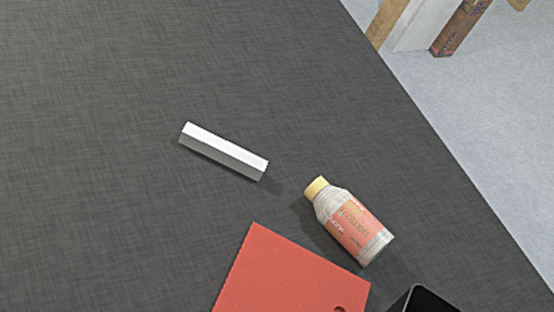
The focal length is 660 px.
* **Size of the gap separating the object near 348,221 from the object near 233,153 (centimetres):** 5.2
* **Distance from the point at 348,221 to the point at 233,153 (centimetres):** 15.5
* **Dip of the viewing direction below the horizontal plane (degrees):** 44
